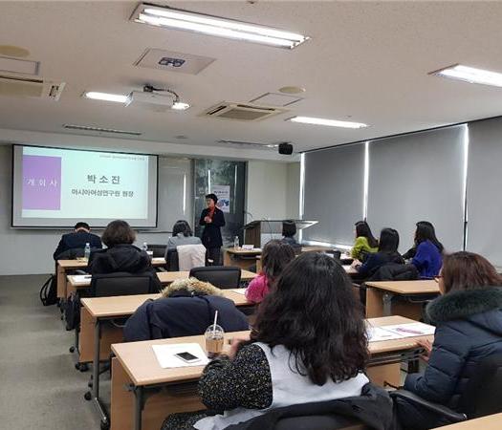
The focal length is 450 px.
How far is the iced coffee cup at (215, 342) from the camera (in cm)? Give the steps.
Opposite edges: (212, 324), (212, 357)
Physical size ~ 15.7 cm
Apparent size = 357 - 324 = 33 px
Depth = focal length * physical size / apparent size = 450 * 15.7 / 33 = 214.1 cm
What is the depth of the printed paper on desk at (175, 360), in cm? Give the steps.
Opposite edges: (155, 357), (206, 354)
Physical size ~ 23.8 cm
Apparent size = sqrt((206 - 155)**2 + (357 - 354)**2) = 51 px
Depth = focal length * physical size / apparent size = 450 * 23.8 / 51 = 210.0 cm
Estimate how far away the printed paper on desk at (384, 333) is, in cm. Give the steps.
Opposite edges: (367, 340), (407, 336)
Physical size ~ 22.9 cm
Apparent size = sqrt((407 - 367)**2 + (340 - 336)**2) = 40 px
Depth = focal length * physical size / apparent size = 450 * 22.9 / 40 = 257.6 cm
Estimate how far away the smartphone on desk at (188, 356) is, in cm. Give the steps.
Opposite edges: (174, 355), (198, 358)
Physical size ~ 11.2 cm
Apparent size = sqrt((198 - 174)**2 + (358 - 355)**2) = 24 px
Depth = focal length * physical size / apparent size = 450 * 11.2 / 24 = 210.0 cm
